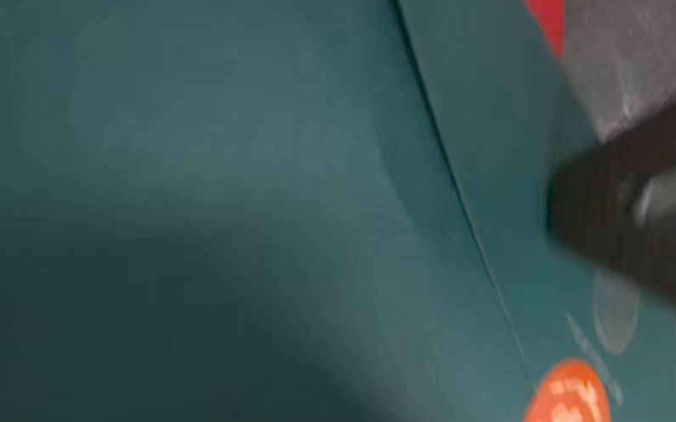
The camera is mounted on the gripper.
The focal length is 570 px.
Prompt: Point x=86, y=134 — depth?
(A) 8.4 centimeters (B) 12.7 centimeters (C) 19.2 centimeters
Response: A

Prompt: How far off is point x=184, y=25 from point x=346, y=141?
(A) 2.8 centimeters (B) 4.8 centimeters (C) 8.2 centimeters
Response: A

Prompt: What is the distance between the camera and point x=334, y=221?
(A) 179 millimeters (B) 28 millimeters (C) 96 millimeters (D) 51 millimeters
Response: C

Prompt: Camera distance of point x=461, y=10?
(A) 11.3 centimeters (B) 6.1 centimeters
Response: A

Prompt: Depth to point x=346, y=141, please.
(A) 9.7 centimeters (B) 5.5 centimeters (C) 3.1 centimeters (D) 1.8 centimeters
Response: A

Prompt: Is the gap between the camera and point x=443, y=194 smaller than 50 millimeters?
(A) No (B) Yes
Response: A

